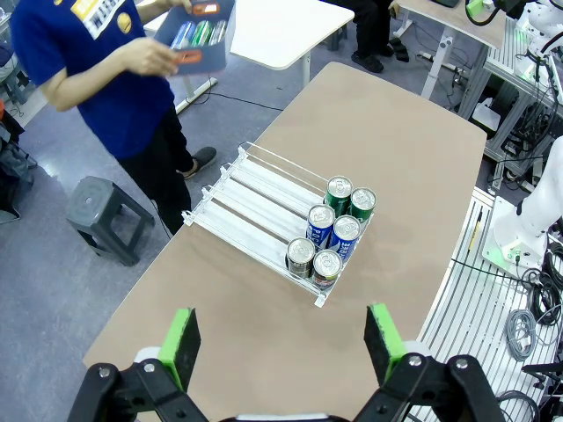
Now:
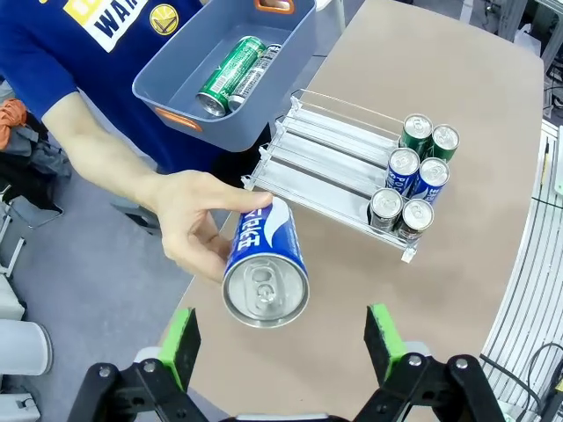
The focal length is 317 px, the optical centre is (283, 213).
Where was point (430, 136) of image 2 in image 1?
[349, 197]
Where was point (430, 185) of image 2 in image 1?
[341, 239]
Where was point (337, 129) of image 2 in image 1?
[274, 181]
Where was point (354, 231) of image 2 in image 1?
[274, 274]
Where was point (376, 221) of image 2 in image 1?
[292, 265]
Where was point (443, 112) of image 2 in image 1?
[375, 176]
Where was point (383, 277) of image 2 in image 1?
[296, 318]
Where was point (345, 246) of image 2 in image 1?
[264, 286]
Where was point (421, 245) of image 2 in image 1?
[334, 293]
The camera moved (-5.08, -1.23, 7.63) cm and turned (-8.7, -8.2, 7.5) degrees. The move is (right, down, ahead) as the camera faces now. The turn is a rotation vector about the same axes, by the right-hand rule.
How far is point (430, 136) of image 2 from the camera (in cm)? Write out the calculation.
Match in image 1: (349, 197)
Lens distortion: too large to triangulate
Depth by eye ≈ 49.9 cm
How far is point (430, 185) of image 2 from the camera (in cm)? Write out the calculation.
Match in image 1: (341, 239)
Lens distortion: too large to triangulate
Depth by eye ≈ 46.7 cm
